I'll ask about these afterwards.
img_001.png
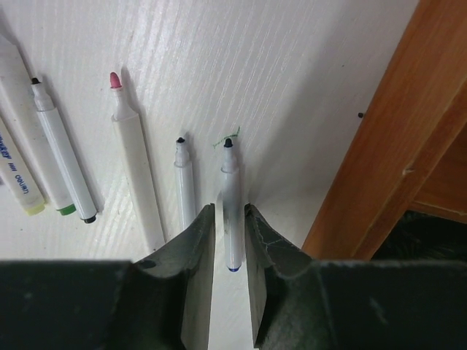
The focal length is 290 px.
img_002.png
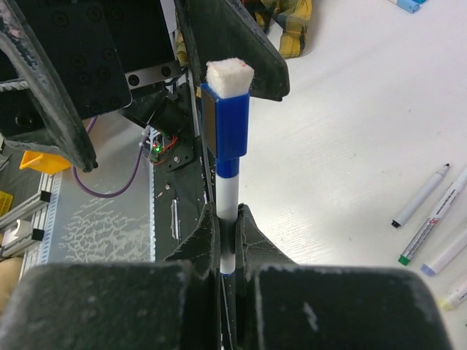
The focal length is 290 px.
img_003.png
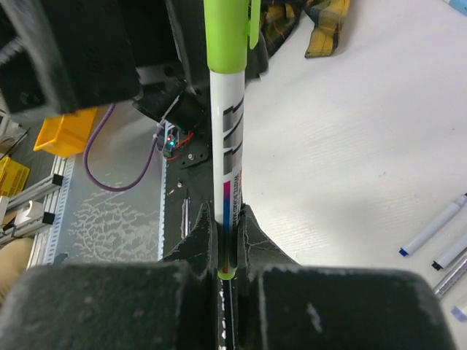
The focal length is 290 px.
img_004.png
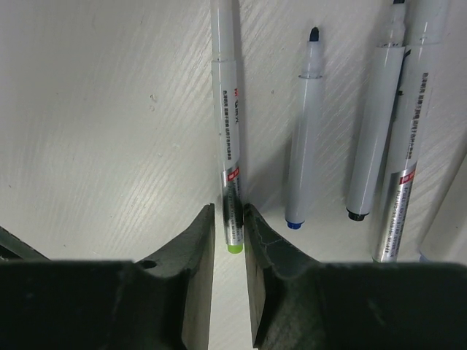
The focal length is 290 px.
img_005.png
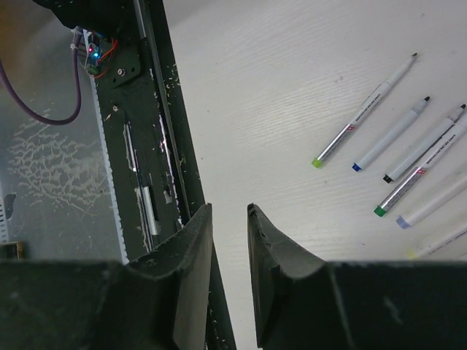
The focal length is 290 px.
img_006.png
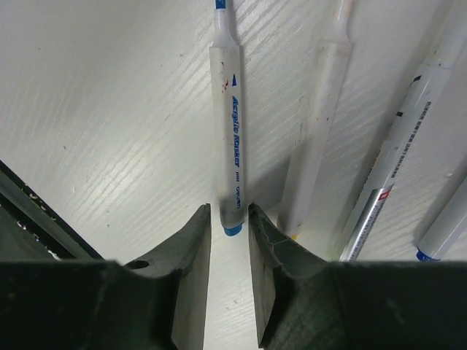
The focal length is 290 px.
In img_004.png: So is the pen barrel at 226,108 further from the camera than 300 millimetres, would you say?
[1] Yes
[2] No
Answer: 2
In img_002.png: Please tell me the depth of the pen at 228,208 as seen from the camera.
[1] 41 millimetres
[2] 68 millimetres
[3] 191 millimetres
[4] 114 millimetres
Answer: 4
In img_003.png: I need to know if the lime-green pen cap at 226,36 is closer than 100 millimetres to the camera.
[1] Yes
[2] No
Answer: 1
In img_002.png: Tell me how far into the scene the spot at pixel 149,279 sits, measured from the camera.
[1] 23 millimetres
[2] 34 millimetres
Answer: 2
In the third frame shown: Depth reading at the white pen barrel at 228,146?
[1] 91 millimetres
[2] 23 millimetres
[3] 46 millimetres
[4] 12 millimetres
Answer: 1
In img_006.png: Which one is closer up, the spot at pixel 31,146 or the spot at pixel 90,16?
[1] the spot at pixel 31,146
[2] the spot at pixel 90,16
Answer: 2
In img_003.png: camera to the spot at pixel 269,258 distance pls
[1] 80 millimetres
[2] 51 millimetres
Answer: 1
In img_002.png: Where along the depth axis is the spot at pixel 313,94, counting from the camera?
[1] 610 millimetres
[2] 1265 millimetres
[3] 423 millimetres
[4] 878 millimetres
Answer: 3
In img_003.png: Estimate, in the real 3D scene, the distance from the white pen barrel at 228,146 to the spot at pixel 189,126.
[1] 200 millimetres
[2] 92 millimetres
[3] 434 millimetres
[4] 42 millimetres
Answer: 3
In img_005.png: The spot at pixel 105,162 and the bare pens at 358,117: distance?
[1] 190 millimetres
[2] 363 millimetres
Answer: 2
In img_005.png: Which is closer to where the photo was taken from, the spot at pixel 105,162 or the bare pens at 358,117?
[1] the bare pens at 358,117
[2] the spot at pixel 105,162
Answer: 1
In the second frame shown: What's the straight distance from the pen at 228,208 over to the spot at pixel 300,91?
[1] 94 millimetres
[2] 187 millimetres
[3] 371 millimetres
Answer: 3
